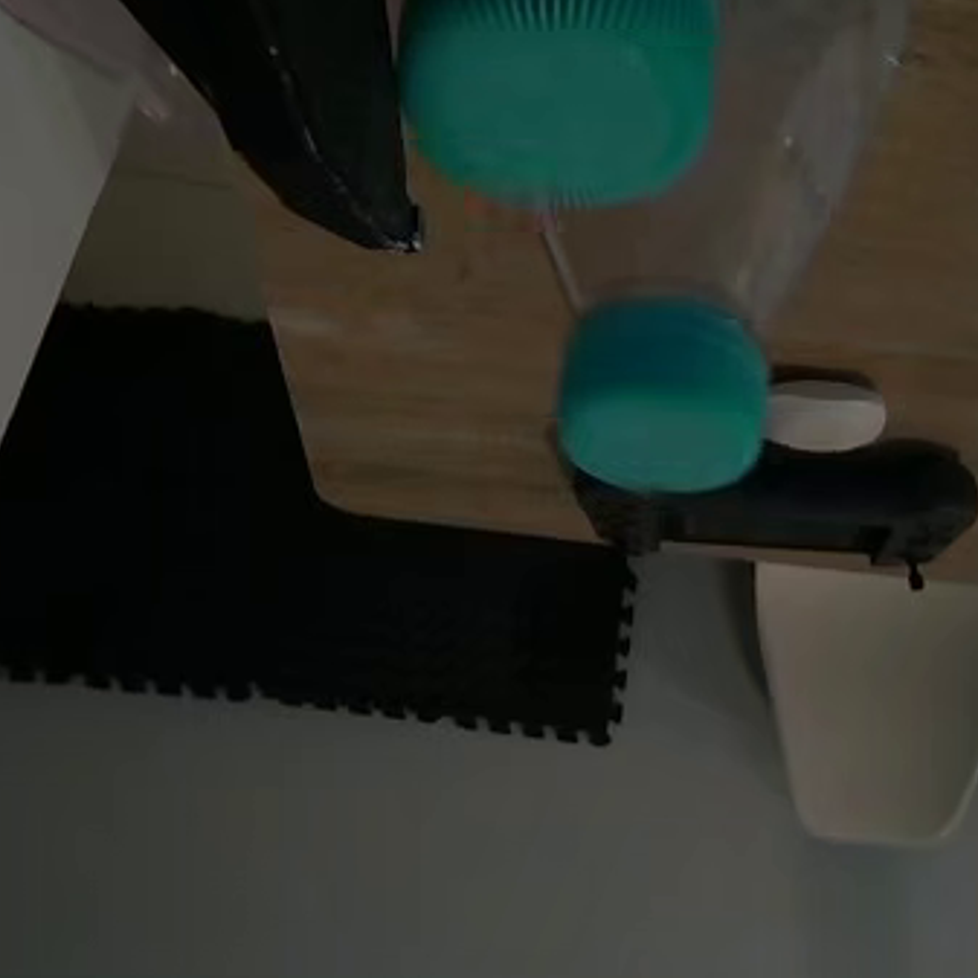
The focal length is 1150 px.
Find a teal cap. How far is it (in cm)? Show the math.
Pixel: (564, 15)
Opposite edges: (401, 37), (718, 37)
Size in the image = 718 - 401 = 317 px
Real size ~ 2.7 cm
Depth = focal length * real size / size in the image = 1150 * 2.7 / 317 = 9.8 cm
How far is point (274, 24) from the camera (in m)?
0.07
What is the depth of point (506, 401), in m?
0.59
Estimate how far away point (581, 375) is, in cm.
15.1
